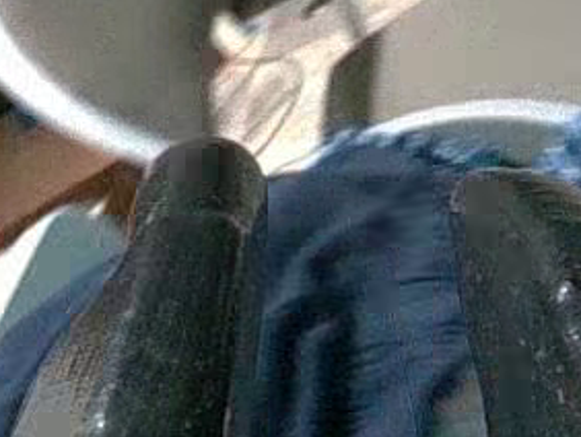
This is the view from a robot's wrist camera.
### Tell me whether point (x=336, y=355) is closer to the camera than point (x=448, y=44).
A) Yes B) No
A) Yes

### How far is point (x=400, y=299) away from point (x=204, y=398)?
A) 113.6 cm B) 16.3 cm C) 31.2 cm D) 59.5 cm
B) 16.3 cm

### Does point (x=204, y=398) lie farther from the camera than point (x=281, y=334)?
A) No B) Yes
A) No

### Can you tell me whether point (x=400, y=299) or point (x=184, y=161) is closer to the camera?
A) point (x=184, y=161) B) point (x=400, y=299)
A) point (x=184, y=161)

